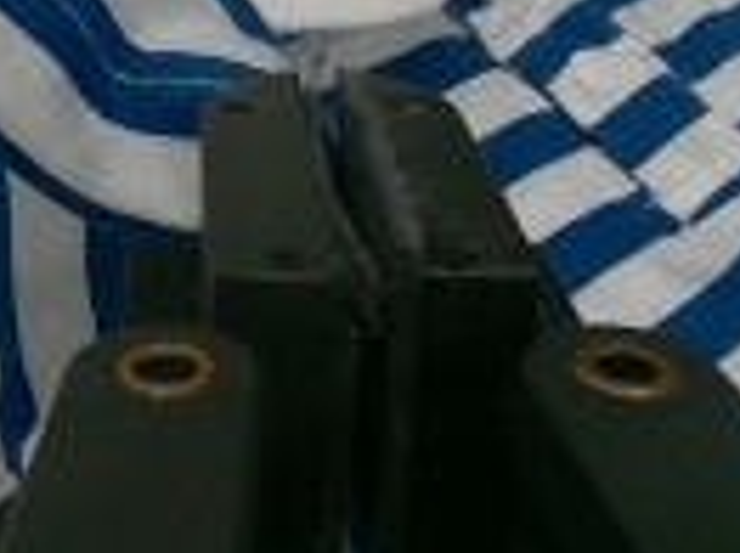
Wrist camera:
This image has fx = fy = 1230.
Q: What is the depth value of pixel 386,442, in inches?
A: 3.4 inches.
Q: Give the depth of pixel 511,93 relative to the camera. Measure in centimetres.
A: 19.7 centimetres.
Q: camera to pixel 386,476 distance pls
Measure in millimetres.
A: 86 millimetres.
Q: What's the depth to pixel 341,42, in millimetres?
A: 188 millimetres.
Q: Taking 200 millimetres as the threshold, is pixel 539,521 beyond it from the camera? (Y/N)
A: N.
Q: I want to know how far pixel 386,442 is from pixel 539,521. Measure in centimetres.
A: 1.2 centimetres.
